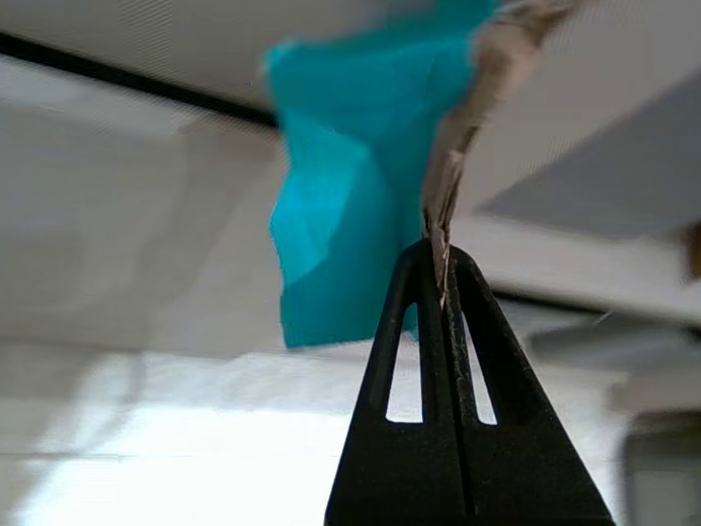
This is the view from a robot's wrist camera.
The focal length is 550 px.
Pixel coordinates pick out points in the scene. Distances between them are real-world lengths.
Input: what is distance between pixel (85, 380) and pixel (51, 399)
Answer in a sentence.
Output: As the crow flies, pixel (85, 380) to pixel (51, 399) is 4.2 cm.
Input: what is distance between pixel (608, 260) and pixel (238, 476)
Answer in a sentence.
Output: As the crow flies, pixel (608, 260) to pixel (238, 476) is 54.2 cm.
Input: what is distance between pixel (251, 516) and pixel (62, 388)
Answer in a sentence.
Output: As the crow flies, pixel (251, 516) to pixel (62, 388) is 29.3 cm.
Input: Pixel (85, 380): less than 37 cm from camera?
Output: no
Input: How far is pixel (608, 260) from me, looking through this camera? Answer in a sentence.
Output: From the look of it, pixel (608, 260) is 50.0 cm from the camera.
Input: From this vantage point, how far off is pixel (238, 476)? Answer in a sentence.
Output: Pixel (238, 476) has a depth from the camera of 73.0 cm.
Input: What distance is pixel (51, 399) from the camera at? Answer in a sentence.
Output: Along the camera's viewing axis, pixel (51, 399) is 68.0 cm out.
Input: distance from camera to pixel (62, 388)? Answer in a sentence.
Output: The depth of pixel (62, 388) is 68.8 cm.
